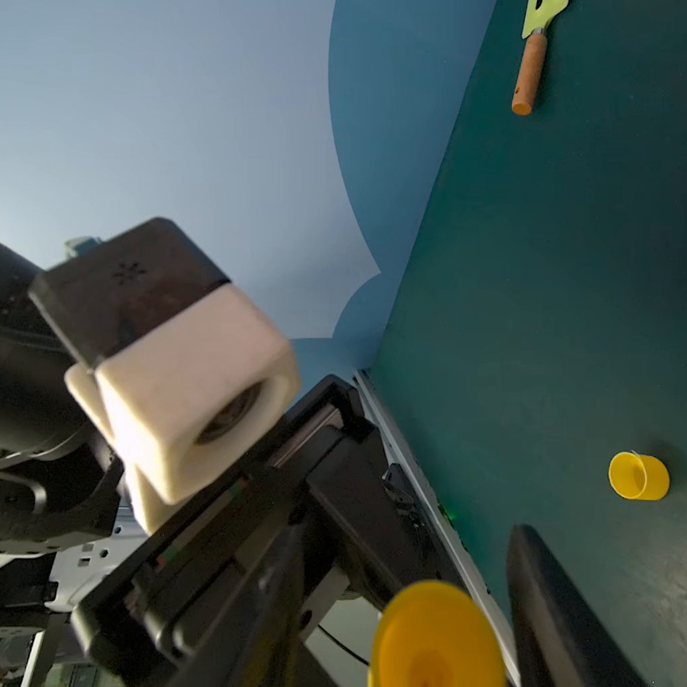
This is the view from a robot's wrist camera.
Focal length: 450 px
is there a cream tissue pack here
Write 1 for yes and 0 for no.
0

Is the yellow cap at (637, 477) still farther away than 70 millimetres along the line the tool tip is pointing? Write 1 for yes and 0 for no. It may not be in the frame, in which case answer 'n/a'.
1

